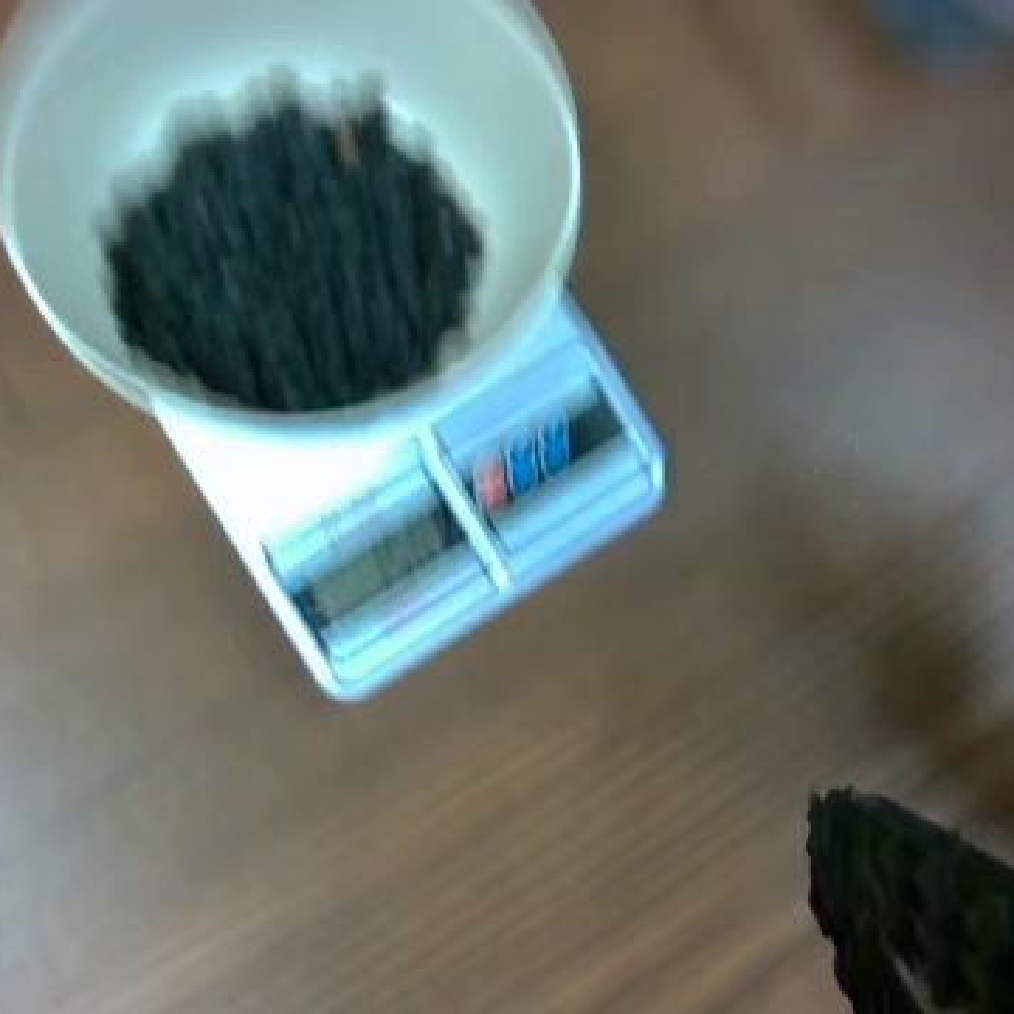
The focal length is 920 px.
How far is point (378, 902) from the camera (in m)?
0.33
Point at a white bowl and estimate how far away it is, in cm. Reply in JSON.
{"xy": [111, 66], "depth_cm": 28.6}
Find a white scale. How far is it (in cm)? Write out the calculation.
Position in the image: (398, 530)
Edge pixels: (242, 559), (599, 344)
Size in the image = √((599 - 242)² + (559 - 344)²) = 417 px
Actual size ≈ 15.4 cm
Distance from the camera = focal length × actual size / size in the image = 920 × 15.4 / 417 = 34.0 cm
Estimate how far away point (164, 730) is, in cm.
33.2
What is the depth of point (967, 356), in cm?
38.1
